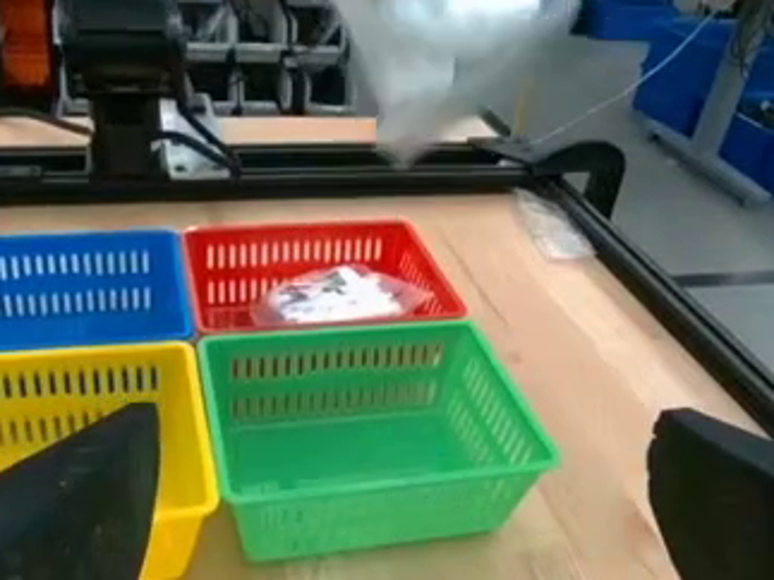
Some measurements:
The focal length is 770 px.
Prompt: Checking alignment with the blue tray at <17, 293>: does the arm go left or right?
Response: left

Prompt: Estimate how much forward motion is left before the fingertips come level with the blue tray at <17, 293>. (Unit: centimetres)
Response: 34.6

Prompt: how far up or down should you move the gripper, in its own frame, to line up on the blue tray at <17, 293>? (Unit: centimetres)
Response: down: 10.5

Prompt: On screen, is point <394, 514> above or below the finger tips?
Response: below

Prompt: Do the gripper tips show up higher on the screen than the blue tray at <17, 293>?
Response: no

